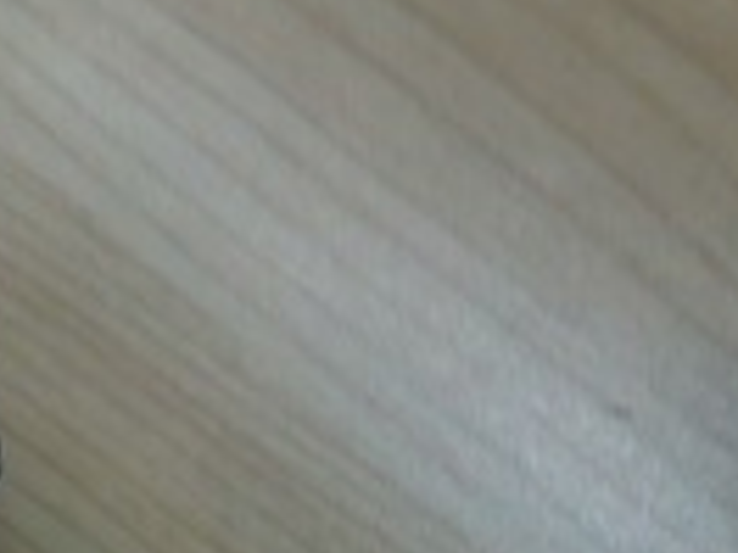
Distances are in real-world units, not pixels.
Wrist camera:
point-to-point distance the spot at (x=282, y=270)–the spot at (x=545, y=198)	3.0 centimetres.
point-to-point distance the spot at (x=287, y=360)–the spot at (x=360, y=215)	1.8 centimetres.
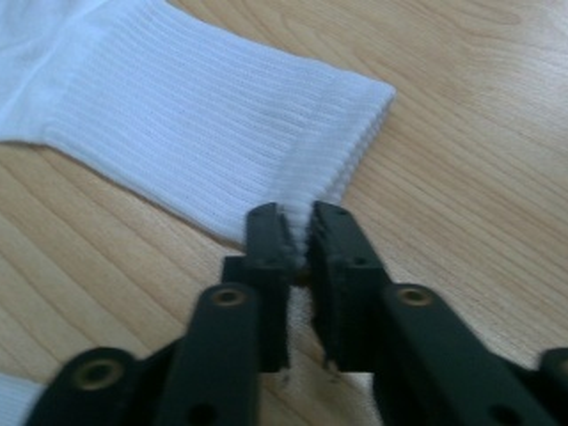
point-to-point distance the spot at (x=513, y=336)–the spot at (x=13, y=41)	19.9 centimetres.
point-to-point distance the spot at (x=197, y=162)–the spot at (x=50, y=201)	5.3 centimetres.
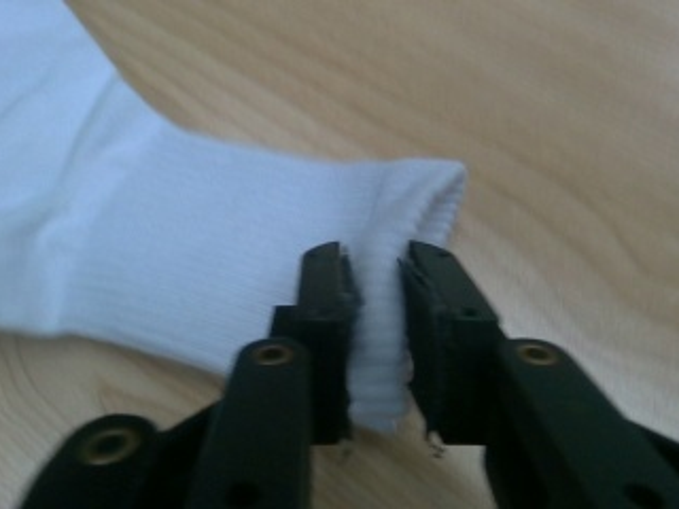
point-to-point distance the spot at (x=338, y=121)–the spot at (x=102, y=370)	11.0 centimetres.
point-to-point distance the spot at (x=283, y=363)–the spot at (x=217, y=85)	13.8 centimetres.
